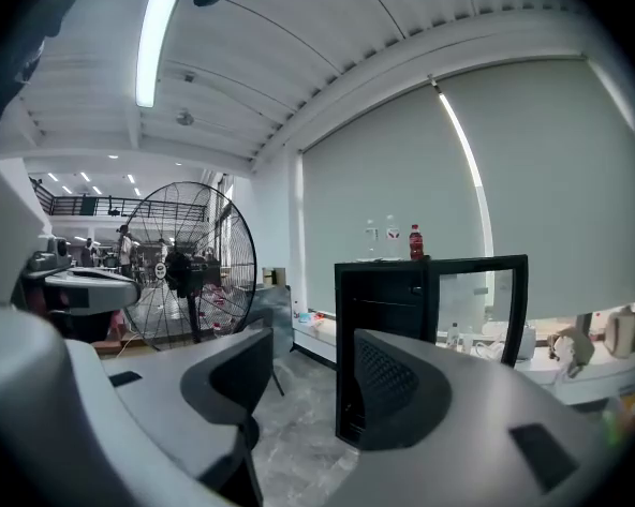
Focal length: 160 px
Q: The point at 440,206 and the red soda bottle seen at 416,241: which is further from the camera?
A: point at 440,206
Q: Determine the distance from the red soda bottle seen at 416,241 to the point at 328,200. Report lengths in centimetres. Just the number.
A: 124.9
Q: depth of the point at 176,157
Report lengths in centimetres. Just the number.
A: 180.5
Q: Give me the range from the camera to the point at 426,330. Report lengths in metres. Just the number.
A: 0.410
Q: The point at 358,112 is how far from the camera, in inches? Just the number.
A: 55.1
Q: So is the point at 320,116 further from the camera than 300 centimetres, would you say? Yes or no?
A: No.
